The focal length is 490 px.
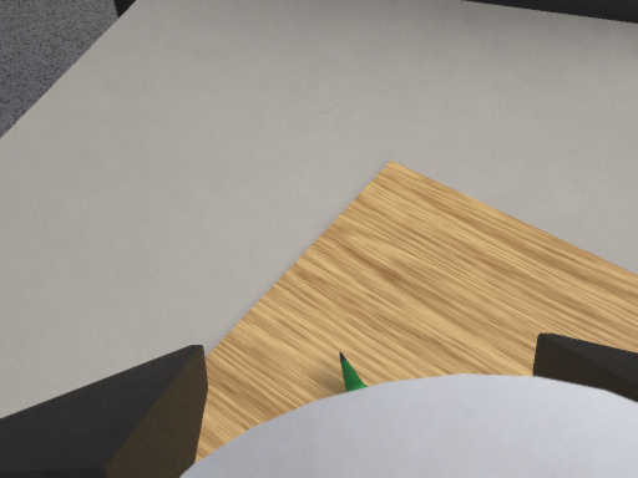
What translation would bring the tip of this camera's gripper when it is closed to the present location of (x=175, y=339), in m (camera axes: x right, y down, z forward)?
(-0.082, 0.021, 0.127)

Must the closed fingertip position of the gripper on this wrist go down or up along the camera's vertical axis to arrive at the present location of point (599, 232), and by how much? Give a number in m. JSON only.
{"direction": "up", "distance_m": 0.032}

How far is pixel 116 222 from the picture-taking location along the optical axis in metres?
0.29

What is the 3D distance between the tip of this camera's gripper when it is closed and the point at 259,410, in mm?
121

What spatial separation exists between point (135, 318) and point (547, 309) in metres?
0.21

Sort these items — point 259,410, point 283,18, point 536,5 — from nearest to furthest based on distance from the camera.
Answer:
point 259,410 → point 283,18 → point 536,5

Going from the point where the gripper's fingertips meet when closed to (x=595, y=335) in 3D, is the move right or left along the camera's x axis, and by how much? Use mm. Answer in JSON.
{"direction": "right", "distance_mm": 129}

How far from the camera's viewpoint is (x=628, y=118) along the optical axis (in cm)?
38.5

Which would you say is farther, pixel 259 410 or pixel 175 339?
pixel 175 339

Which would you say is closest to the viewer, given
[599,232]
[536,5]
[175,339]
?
[175,339]

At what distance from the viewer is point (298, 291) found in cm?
26.0

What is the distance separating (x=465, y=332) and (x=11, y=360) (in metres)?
0.22

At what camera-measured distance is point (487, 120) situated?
0.37 m

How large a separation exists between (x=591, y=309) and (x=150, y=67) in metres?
0.36

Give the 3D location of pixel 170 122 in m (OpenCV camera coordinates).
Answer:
(-0.106, -0.083, 0.351)

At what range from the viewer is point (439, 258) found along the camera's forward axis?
0.921 feet

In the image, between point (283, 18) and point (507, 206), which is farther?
point (283, 18)

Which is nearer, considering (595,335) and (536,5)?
(595,335)

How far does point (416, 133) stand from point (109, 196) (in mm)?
213

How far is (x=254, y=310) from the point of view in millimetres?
251

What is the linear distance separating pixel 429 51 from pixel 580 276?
250mm

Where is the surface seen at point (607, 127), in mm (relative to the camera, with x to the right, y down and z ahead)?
(219, -85, 375)

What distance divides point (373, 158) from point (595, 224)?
145 millimetres

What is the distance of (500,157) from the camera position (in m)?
0.34

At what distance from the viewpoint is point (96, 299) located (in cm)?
25.2

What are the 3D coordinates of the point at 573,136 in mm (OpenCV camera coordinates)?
(189, -76, 366)

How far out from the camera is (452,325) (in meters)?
0.25
